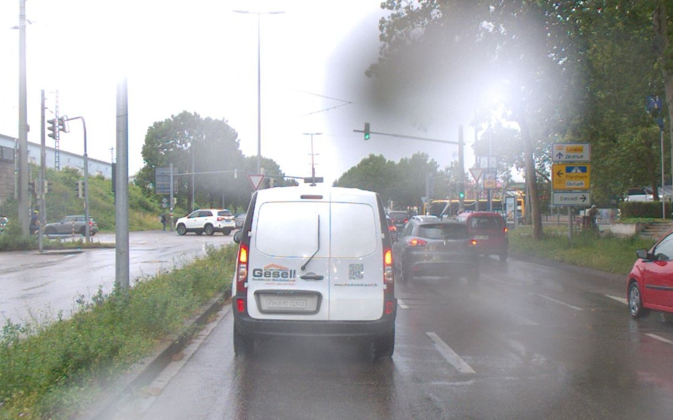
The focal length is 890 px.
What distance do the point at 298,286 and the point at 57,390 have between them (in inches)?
129

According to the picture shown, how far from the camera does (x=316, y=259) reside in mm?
8832

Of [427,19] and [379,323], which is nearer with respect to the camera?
[379,323]

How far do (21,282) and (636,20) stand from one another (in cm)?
1711

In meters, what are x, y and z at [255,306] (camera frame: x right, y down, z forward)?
(-0.81, 0.91, 8.85)

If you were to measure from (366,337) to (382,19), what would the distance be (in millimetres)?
31304

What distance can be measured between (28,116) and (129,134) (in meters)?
33.7

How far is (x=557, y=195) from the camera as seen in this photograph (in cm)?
3358

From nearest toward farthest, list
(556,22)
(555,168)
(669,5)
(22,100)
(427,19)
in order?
1. (669,5)
2. (556,22)
3. (555,168)
4. (427,19)
5. (22,100)

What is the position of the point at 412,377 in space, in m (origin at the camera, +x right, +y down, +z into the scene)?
(0.73, 1.53, 8.55)

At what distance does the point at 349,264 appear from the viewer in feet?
29.0

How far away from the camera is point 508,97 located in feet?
128

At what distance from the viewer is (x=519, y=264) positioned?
1338 inches

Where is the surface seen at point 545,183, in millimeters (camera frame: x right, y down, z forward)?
(7894, -964, 33679)

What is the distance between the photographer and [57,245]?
4268 centimetres

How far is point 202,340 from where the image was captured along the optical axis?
1057 cm

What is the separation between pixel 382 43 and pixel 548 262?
463 inches

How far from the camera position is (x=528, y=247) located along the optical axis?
1337 inches

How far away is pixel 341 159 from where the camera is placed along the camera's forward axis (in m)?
8.94

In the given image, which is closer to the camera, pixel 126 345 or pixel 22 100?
pixel 126 345

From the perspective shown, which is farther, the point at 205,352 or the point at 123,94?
the point at 123,94

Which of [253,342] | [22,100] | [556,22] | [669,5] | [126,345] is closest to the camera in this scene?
[126,345]

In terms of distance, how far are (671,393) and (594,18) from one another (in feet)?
70.0
